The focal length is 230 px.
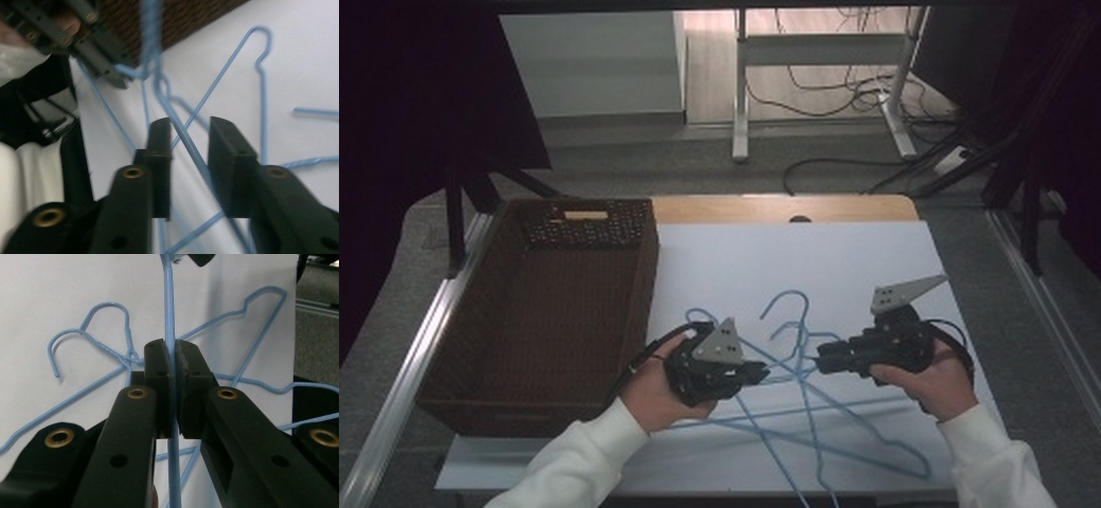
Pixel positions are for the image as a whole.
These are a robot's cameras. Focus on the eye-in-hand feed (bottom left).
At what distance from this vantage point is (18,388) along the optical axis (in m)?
0.228

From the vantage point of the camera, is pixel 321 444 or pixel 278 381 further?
pixel 278 381

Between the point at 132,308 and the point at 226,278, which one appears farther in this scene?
the point at 226,278

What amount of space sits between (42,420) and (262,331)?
257 mm

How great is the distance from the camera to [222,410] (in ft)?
0.241

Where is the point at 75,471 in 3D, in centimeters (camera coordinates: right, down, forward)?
(-2.3, 2.2, 5.5)

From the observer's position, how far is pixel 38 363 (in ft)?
0.801

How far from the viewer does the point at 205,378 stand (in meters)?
0.088

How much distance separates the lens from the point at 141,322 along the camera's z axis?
27.9cm

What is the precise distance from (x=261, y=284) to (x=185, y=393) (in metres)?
0.289

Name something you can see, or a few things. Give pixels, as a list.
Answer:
- blue wire hanger (168, 318)

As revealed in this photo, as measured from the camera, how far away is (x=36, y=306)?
284 mm

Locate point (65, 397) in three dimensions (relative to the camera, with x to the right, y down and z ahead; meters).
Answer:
(-0.105, 0.017, 0.227)

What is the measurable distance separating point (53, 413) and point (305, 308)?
49.94 inches

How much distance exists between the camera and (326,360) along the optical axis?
3.370ft

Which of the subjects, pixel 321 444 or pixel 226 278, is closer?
pixel 321 444

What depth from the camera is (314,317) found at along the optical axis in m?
1.141

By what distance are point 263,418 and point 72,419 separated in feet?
0.628
